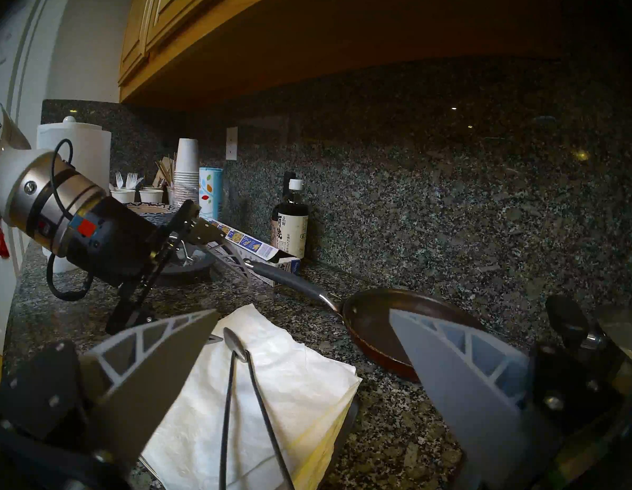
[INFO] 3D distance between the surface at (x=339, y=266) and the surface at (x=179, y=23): 64.2 cm
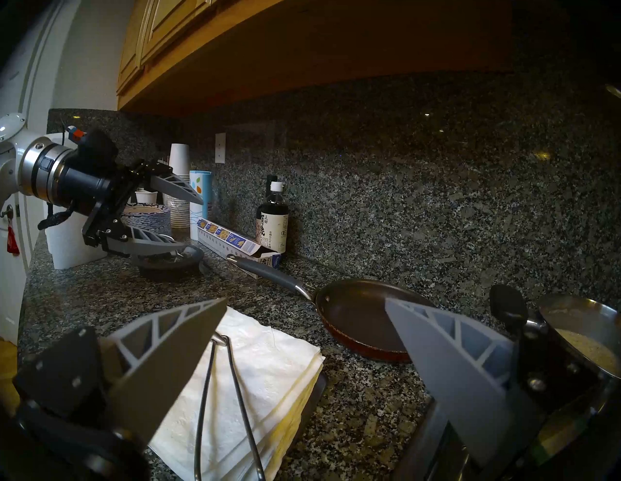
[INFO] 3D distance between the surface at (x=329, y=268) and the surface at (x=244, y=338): 37.8 cm
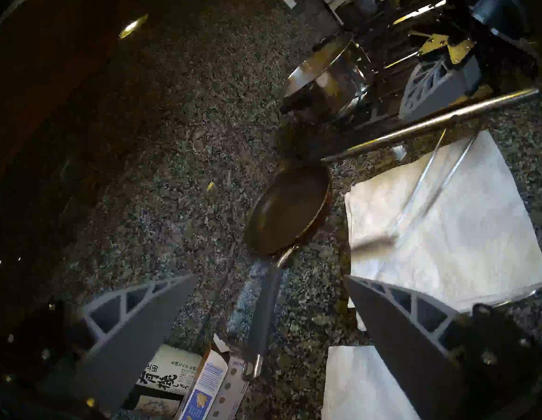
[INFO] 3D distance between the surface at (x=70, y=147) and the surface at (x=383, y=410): 55.9 cm
